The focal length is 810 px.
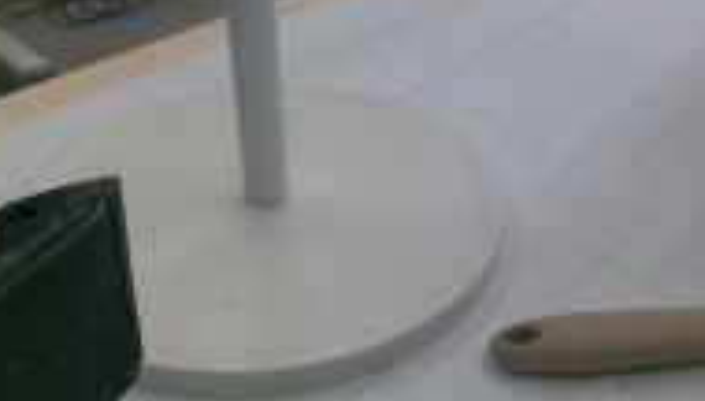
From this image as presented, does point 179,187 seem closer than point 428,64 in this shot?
Yes

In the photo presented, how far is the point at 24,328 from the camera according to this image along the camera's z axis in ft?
0.24

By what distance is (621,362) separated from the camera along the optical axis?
283 mm

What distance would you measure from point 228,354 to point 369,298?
5.6 cm

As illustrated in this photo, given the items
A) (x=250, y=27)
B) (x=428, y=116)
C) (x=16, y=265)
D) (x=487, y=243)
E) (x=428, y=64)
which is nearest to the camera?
(x=16, y=265)

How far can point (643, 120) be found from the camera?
1.439 ft

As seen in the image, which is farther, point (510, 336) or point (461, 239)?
point (461, 239)

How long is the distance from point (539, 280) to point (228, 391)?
133 millimetres

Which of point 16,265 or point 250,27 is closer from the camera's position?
point 16,265

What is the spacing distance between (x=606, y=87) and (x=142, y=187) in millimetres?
274

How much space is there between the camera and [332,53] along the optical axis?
51.1 cm

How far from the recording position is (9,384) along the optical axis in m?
0.07

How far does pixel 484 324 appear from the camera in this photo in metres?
0.31

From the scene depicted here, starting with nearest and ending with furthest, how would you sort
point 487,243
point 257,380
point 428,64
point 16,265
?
1. point 16,265
2. point 257,380
3. point 487,243
4. point 428,64

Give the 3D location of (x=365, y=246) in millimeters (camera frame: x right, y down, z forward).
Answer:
(6, 19, 334)

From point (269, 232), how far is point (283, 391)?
8.0 centimetres

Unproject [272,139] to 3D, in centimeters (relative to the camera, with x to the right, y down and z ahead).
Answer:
(-3.2, -2.6, 34.1)

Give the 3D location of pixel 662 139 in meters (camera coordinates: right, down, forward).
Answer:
(0.169, -0.033, 0.423)

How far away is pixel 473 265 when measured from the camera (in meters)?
0.32

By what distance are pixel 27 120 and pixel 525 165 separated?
0.863 feet

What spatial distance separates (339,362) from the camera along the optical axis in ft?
0.94

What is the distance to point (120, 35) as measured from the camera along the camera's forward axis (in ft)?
6.86

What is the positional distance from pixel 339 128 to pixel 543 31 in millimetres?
205
